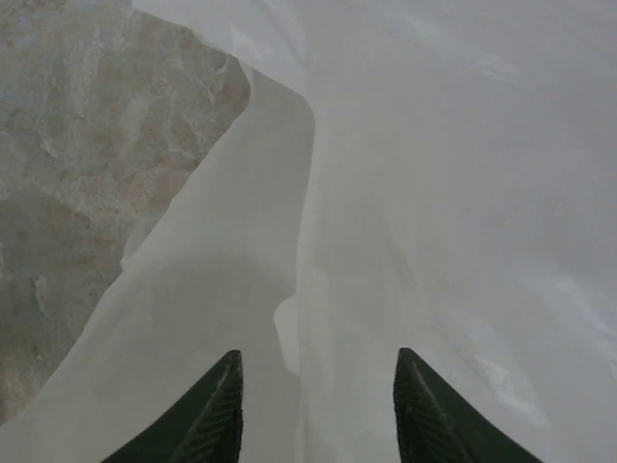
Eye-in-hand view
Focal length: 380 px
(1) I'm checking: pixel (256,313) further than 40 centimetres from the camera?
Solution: nope
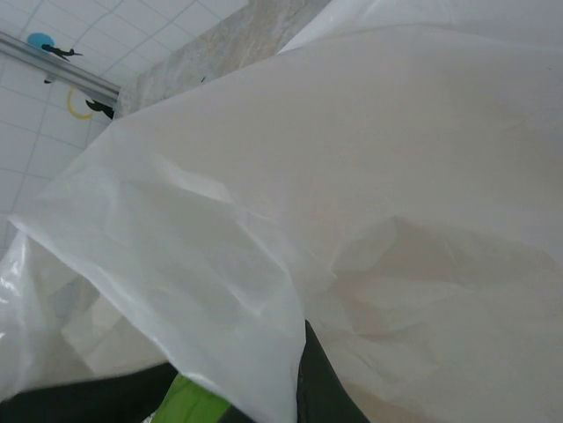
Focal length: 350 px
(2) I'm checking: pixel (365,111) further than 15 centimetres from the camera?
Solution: yep
